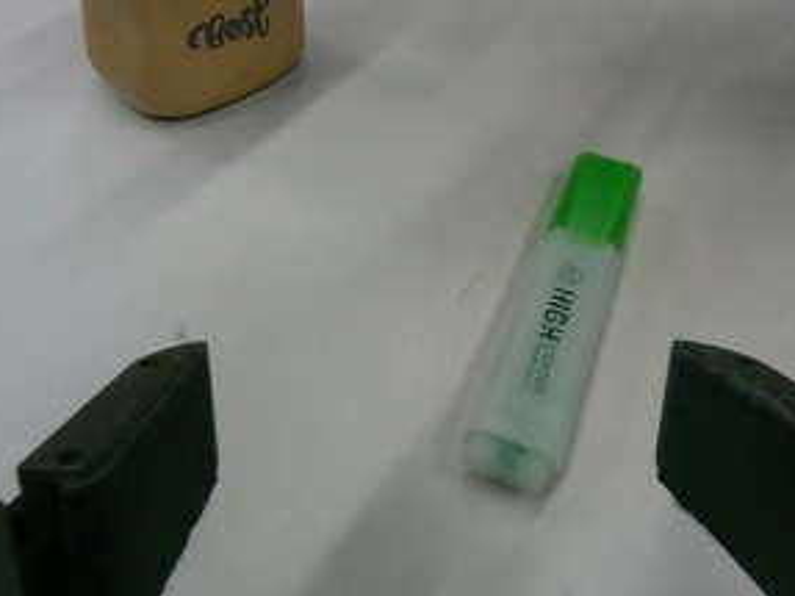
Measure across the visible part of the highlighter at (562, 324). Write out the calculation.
Physical size: about 2.4 cm
Edge pixels: (517, 310), (599, 335)
Apparent size = sqrt((599 - 517)^2 + (335 - 310)^2) = 86 px
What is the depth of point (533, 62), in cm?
25.6
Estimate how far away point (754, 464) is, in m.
0.078
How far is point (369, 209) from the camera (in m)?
0.208
